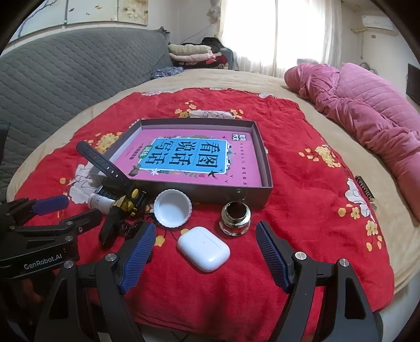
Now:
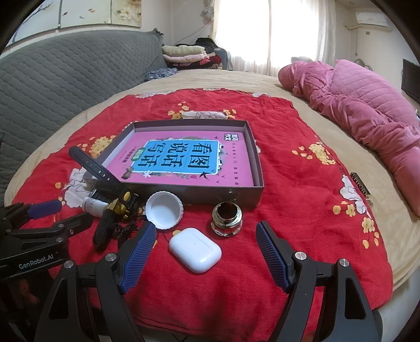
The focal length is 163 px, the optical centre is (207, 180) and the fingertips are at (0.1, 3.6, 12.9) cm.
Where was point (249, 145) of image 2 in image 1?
[257, 146]
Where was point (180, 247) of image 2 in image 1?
[188, 245]
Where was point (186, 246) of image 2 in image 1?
[194, 245]
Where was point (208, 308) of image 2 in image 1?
[214, 307]
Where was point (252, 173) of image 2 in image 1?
[260, 174]
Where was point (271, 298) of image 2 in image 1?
[278, 297]
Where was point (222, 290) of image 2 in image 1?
[230, 289]
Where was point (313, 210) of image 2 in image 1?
[319, 212]
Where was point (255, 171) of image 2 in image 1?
[263, 172]
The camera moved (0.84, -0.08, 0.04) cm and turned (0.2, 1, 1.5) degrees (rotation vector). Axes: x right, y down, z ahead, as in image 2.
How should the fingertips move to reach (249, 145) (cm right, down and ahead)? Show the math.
Match in image 1: (257, 146)
Lens distortion: small
Without the rotation = (257, 146) rotated by (-0.2, -1, -1.5) degrees = (253, 146)
Shift in x = 253 − 249 = 4 px, too small to triangulate
Depth ≈ 31.3 cm
Right of the camera ≈ 8.5 cm
Down from the camera ≈ -7.0 cm
From the fingertips = (right, down, depth) − fingertips = (8.5, -7.0, 31.3) − (0.1, 3.6, 12.9) = (8.4, -10.6, 18.4) cm
Would closing now pinch that exact spot? no
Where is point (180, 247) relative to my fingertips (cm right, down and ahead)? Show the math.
Match in image 1: (188, 245)
Lens distortion: small
Without the rotation = (188, 245) rotated by (-0.2, -1, -1.5) degrees = (187, 246)
Shift in x = 187 − 180 = 7 px, too small to triangulate
Depth ≈ 16.8 cm
Right of the camera ≈ -3.0 cm
Down from the camera ≈ 7.4 cm
From the fingertips = (right, down, depth) − fingertips = (-3.0, 7.4, 16.8) − (0.1, 3.6, 12.9) = (-3.1, 3.8, 3.9) cm
Would closing now pinch that exact spot? no
